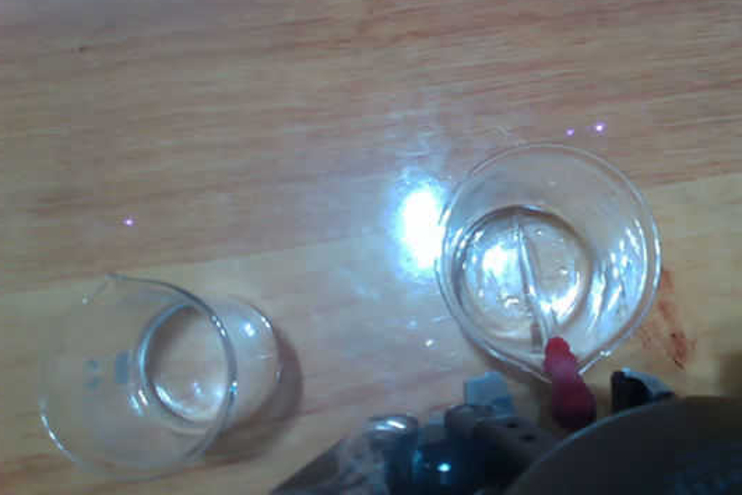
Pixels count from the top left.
The shallow colourless liquid near x=491, y=284 — how wide is it in reality? Report lengths in m. 0.077
